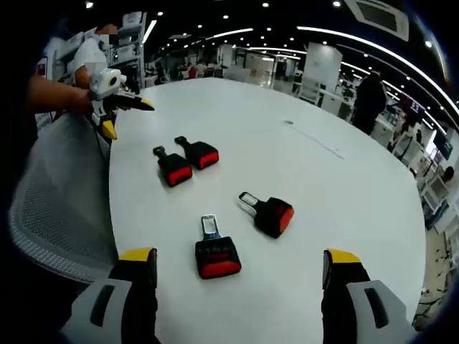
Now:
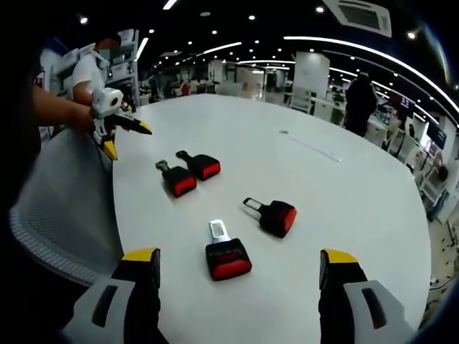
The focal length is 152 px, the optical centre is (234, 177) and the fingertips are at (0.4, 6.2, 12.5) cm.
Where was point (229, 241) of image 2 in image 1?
[220, 239]
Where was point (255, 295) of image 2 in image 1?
[246, 296]
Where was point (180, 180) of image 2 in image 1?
[175, 169]
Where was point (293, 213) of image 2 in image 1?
[290, 213]
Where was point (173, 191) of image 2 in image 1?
[167, 180]
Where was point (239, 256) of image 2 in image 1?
[229, 256]
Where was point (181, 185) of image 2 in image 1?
[177, 174]
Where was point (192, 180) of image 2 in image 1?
[188, 169]
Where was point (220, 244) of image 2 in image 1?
[210, 241]
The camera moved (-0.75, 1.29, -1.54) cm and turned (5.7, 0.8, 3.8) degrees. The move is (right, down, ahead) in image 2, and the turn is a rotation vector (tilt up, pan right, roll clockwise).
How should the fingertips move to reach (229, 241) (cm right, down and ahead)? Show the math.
Match in image 1: (220, 239)
Lens distortion: small
Corrected for the turn = (220, 239) rotated by (-5.7, -0.8, -3.8) degrees = (222, 258)
Parallax in y = 258 − 241 = 17 px
Pixels from centre = 258 − 177 = 81 px
Depth = (focal length × move down − pixels from centre × move ahead) / parallax = (152 × 1.29 − 81 × (-1.54)) / 17 = (196.08 − (-124.74)) / 17 = 320.82 / 17 = 18.9 cm
Right of the camera ≈ -0.7 cm
Down from the camera ≈ 8.6 cm
From the fingertips = (right, down, depth) − fingertips = (-0.7, 8.6, 18.9) − (0.4, 6.2, 12.5) = (-1.1, 2.4, 6.4) cm
If I closed now, would that point be between the fingertips? no
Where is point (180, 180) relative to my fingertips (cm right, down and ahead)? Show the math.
Match in image 1: (175, 169)
Lens distortion: small
Corrected for the turn = (175, 169) rotated by (-5.7, -0.8, -3.8) degrees = (173, 188)
Parallax in y = 188 − 180 = 8 px, too small to triangulate
Depth by eye ≈ 27.0 cm
Right of the camera ≈ -10.0 cm
Down from the camera ≈ 0.7 cm
From the fingertips = (right, down, depth) − fingertips = (-10.0, 0.7, 27.0) − (0.4, 6.2, 12.5) = (-10.4, -5.5, 14.5) cm
If I closed now, would that point be between the fingertips? no
